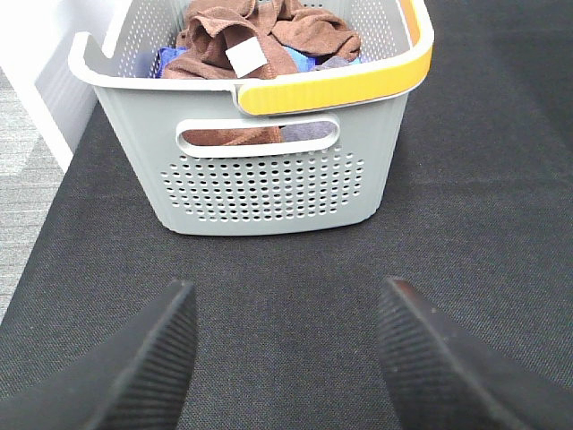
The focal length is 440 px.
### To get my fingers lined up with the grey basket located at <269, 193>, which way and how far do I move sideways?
Left by 1.0 cm.

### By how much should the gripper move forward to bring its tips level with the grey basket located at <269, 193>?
25.8 cm.

